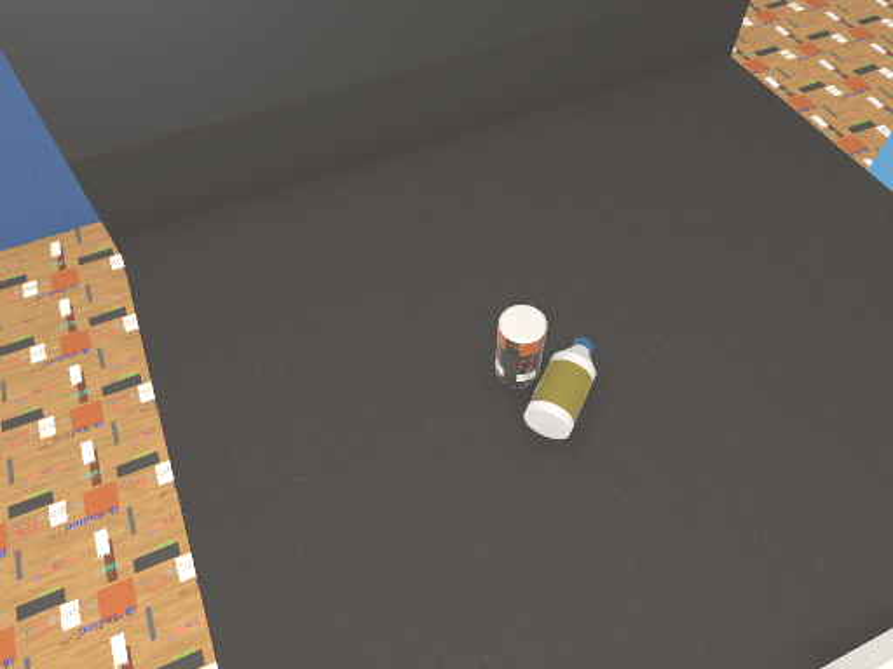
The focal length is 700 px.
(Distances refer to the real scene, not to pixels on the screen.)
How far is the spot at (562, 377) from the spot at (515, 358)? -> 7.0 cm
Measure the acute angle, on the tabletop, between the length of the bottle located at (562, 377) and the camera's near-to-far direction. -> 28°
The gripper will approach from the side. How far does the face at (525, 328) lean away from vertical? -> 89°
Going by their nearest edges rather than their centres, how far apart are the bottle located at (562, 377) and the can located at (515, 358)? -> 1.0 cm
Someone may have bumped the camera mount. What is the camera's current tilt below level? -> 54°
